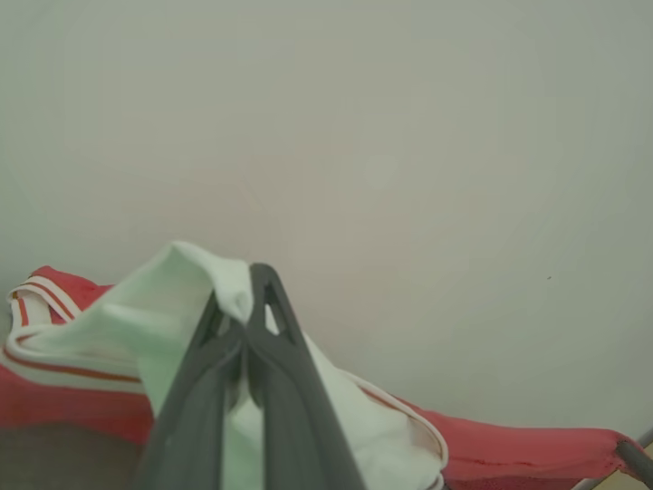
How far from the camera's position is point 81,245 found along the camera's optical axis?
33.7 centimetres

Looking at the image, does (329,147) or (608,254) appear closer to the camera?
(329,147)

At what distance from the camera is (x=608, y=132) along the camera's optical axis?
1.850 ft

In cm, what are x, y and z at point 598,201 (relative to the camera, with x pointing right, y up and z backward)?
(33.7, 5.3, -62.3)

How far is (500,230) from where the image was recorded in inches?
22.57

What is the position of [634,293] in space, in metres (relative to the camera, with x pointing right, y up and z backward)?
(0.479, -0.079, -0.779)

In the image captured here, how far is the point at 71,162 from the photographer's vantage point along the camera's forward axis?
1.009 ft

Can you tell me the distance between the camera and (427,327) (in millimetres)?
597

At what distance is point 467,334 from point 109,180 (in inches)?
20.08

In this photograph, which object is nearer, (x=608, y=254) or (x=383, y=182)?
(x=383, y=182)

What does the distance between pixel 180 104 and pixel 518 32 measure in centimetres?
31.9

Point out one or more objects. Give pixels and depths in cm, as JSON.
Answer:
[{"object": "wall", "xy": [292, 105], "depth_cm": 37.8}]

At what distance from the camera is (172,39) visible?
310mm

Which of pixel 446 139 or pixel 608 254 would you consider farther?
pixel 608 254

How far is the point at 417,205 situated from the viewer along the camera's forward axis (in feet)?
1.626

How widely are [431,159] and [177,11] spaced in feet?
0.924

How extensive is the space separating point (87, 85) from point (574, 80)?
0.470 m

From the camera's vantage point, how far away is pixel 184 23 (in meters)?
0.309
